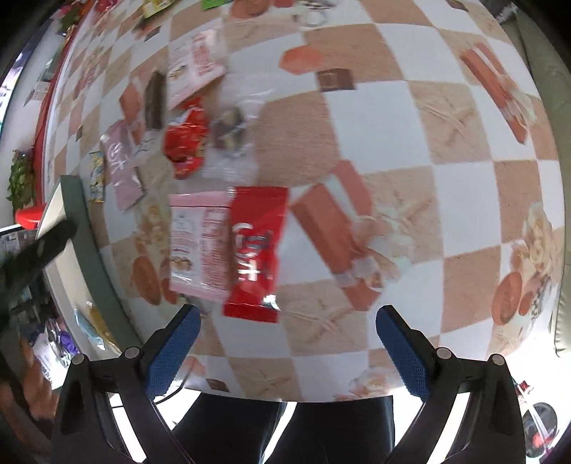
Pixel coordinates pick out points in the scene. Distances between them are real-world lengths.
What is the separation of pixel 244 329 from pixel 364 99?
0.231 m

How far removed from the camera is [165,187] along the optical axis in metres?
0.188

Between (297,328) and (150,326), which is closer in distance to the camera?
(297,328)

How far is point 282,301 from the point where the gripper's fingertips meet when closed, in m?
0.061

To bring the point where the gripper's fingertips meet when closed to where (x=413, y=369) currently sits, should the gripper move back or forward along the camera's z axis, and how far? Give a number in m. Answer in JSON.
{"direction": "back", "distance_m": 0.069}

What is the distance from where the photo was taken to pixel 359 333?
180 mm

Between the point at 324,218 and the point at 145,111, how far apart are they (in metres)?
0.225

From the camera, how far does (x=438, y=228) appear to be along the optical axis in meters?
0.150

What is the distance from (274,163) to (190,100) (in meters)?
0.112

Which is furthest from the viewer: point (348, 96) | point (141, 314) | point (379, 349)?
point (141, 314)

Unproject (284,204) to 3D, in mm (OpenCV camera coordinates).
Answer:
(-2, -29, 163)

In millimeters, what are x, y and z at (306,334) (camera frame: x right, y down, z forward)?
(17, 83, 190)

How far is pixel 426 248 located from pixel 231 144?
0.182 metres

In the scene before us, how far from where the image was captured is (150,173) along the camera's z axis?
189mm

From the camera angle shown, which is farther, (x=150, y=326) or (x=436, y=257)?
(x=150, y=326)

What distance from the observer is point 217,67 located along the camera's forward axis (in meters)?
0.150

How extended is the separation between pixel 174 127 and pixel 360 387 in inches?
12.01

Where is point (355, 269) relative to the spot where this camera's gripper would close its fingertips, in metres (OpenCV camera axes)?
(0.053, -0.016, 0.041)

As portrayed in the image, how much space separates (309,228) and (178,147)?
12.5 cm

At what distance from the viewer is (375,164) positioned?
5.92 inches

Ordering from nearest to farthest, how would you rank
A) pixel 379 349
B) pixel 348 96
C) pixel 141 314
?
1. pixel 348 96
2. pixel 379 349
3. pixel 141 314

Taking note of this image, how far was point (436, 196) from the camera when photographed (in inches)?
5.70

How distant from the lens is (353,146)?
0.151 meters

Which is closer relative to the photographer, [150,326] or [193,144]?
[193,144]

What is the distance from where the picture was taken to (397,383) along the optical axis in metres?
0.184

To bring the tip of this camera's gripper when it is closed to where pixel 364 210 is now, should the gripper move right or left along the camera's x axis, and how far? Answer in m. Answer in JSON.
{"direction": "right", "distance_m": 0.057}

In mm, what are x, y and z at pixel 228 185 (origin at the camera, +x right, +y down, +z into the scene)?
(-50, -48, 176)
